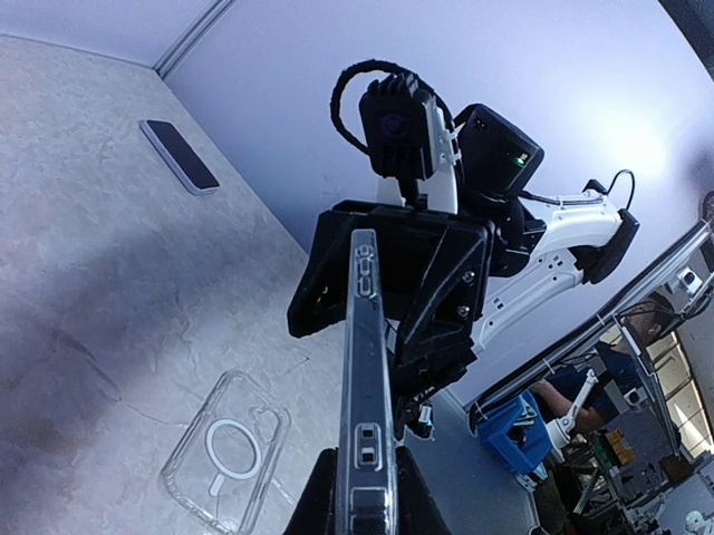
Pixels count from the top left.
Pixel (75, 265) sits 273 millimetres from the camera.
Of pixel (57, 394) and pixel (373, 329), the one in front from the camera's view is pixel (373, 329).
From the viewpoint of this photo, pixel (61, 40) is 442 millimetres away.
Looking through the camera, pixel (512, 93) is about 648 millimetres away.
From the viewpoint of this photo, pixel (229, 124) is 754 millimetres away.
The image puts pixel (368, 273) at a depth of 135 millimetres.
